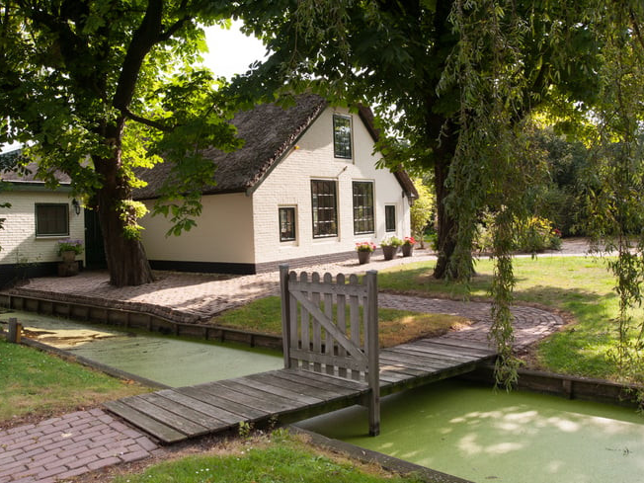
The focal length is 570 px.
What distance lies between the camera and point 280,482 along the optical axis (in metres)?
3.83

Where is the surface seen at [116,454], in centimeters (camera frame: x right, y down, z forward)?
(-160, 166, 437)

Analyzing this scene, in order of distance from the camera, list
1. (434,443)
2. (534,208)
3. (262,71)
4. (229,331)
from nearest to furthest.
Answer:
(534,208)
(434,443)
(262,71)
(229,331)

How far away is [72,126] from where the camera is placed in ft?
41.7

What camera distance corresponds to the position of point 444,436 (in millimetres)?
5607

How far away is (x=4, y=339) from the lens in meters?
9.53

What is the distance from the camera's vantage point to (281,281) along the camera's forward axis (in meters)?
6.91

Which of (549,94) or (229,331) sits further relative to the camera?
(549,94)

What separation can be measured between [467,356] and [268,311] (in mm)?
4964

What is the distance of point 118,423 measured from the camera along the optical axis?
5.11 metres

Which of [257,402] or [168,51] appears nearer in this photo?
[257,402]

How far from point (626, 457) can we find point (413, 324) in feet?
15.0

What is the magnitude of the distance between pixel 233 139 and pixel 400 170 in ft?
35.1

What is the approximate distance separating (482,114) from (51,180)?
1295cm

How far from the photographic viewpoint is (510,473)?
468 centimetres

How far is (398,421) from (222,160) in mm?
14583

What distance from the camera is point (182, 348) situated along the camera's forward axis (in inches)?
404

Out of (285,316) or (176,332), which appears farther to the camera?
(176,332)

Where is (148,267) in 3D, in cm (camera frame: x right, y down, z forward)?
(-514, 76, 1675)

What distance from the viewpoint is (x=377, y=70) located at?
9182 millimetres

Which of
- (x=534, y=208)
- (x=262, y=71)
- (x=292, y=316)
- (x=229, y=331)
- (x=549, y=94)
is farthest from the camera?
(x=549, y=94)

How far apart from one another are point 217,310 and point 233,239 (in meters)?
6.53

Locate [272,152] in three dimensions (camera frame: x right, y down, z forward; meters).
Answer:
(-1.57, -2.80, 17.87)
